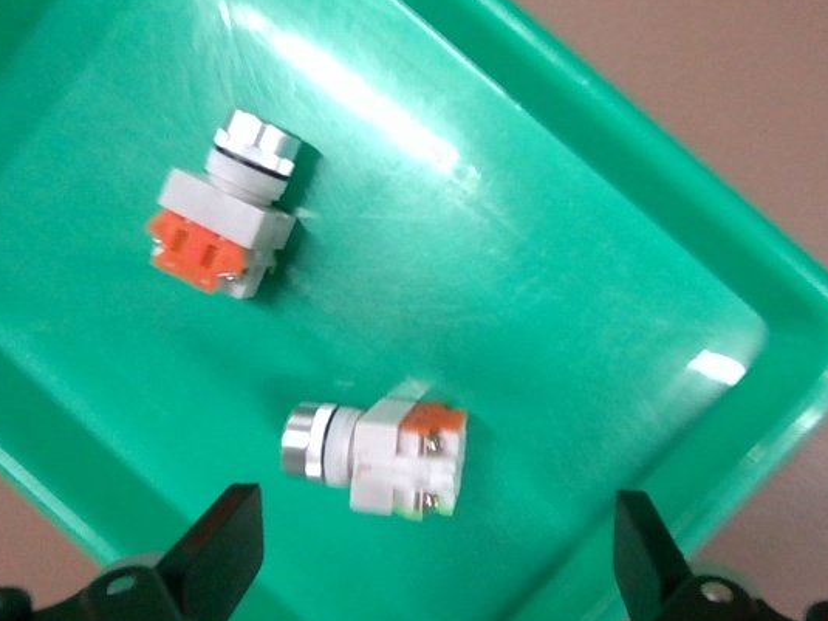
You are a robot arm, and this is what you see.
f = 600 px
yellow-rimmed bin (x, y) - Yellow-rimmed bin not found
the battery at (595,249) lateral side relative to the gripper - No battery in view
distance from fingertips to the green tray at (626,307) - 108 mm
